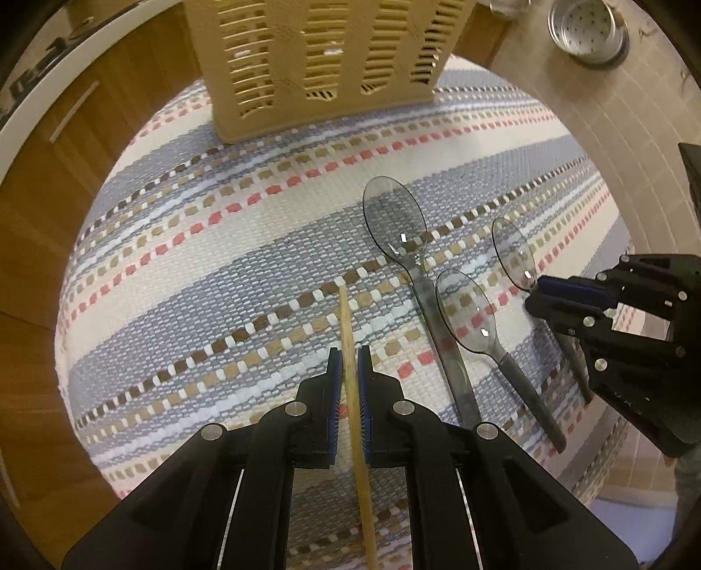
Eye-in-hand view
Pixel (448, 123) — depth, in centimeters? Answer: 18.5 centimeters
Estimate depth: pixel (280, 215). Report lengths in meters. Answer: 0.145 meters
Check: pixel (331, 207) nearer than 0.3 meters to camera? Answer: Yes
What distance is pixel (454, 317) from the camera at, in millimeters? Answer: 143 millimeters
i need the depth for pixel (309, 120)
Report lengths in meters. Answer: 0.163 meters
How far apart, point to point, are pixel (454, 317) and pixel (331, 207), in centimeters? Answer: 9.4 centimeters
